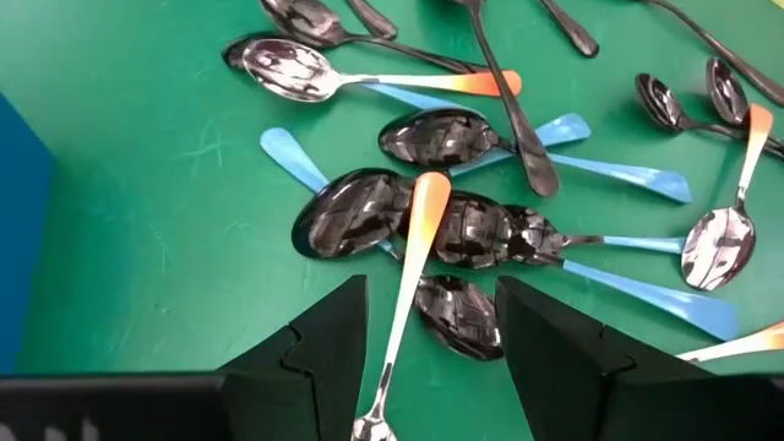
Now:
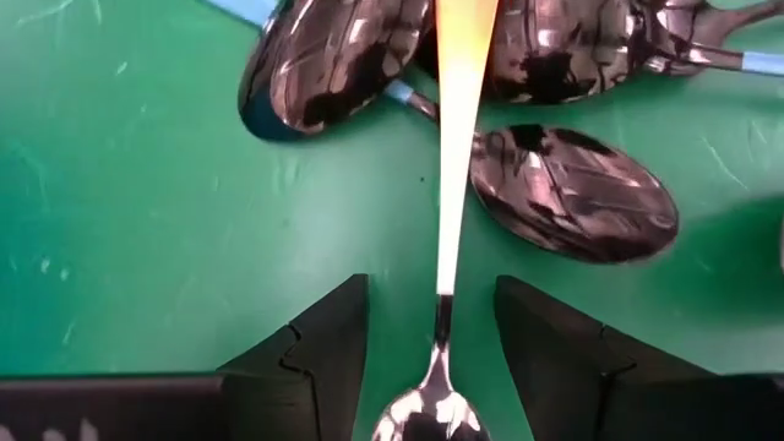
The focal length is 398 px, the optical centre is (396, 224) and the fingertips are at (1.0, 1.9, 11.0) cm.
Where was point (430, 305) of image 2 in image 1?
[380, 368]
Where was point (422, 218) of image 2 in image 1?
[383, 316]
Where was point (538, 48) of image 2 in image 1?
[465, 235]
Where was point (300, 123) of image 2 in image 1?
[322, 249]
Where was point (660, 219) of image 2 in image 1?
[489, 331]
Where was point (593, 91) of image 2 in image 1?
[490, 264]
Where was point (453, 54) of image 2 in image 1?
[416, 232]
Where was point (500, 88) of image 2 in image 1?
[440, 253]
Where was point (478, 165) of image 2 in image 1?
[419, 294]
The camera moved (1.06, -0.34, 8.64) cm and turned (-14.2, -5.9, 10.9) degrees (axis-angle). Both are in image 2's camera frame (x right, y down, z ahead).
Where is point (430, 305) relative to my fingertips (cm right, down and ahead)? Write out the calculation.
Match in image 1: (380, 368)
Lens distortion: small
Corrected for the turn = (380, 368) rotated by (14.2, 5.9, -10.9) degrees = (438, 261)
Disparity in y = 261 - 305 = -44 px
Pixels from centre = 261 - 224 = 37 px
Depth = (focal length * move down - pixels from centre * move ahead) / disparity = (398 * (-0.34) - 37 * 8.64) / (-44) = (-135.32 - 319.68) / (-44) = -455 / (-44) = 10.3 cm
Right of the camera = (x - centre x) * depth / focal length = (430 - 396) * 10.3 / 398 = 0.9 cm
Down from the camera = (y - centre y) * depth / focal length = (305 - 224) * 10.3 / 398 = 2.1 cm
From the fingertips = (right, down, depth) - fingertips = (0.9, 2.1, 10.3) - (1.0, 1.9, 11.0) = (-0.1, 0.2, -0.7) cm
Between the fingers? yes
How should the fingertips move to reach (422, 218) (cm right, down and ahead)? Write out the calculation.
Match in image 1: (383, 316)
Lens distortion: small
Corrected for the turn = (383, 316) rotated by (14.2, 5.9, -10.9) degrees = (432, 213)
Disparity in x = 432 - 422 = 10 px
Pixels from centre = 432 - 396 = 36 px
Depth = (focal length * move right - pixels from centre * move ahead) / disparity = (398 * 1.06 - 36 * 8.64) / 10 = (421.88 - 311.04) / 10 = 110.84 / 10 = 11.1 cm
Right of the camera = (x - centre x) * depth / focal length = (422 - 396) * 11.1 / 398 = 0.7 cm
Down from the camera = (y - centre y) * depth / focal length = (218 - 224) * 11.1 / 398 = -0.2 cm
From the fingertips = (right, down, depth) - fingertips = (0.7, -0.2, 11.1) - (1.0, 1.9, 11.0) = (-0.3, -2.1, 0.1) cm
Between the fingers? no
